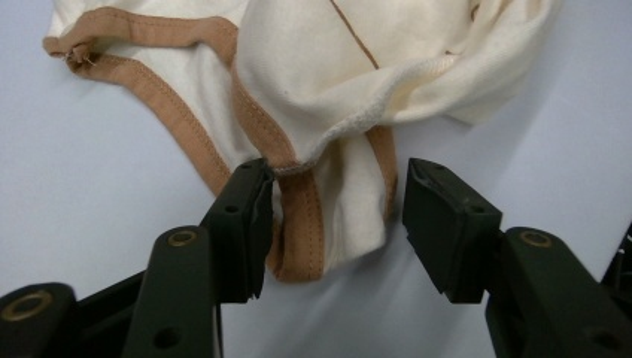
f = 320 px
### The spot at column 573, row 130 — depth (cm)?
11.5 cm

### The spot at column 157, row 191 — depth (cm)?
11.4 cm

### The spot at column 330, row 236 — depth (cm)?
9.2 cm

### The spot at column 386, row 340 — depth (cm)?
9.8 cm

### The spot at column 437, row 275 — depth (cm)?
7.5 cm

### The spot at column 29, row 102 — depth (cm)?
12.6 cm

